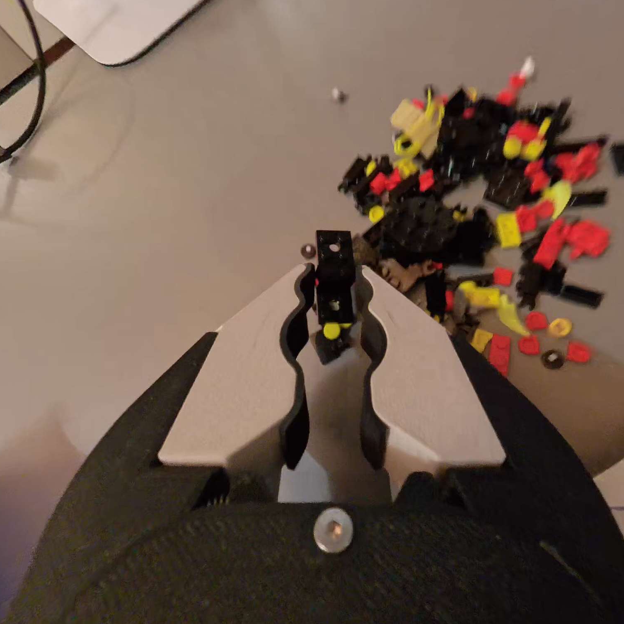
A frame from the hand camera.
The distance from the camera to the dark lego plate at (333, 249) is 14.4 cm.
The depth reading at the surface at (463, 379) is 7.8 cm.
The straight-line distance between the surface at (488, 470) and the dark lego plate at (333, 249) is 10.4 cm.
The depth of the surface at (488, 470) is 6.1 cm.
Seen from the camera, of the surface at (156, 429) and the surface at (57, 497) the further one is the surface at (57, 497).
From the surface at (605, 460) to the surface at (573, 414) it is 1.9 cm.
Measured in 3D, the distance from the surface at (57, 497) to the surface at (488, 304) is 22.4 cm.
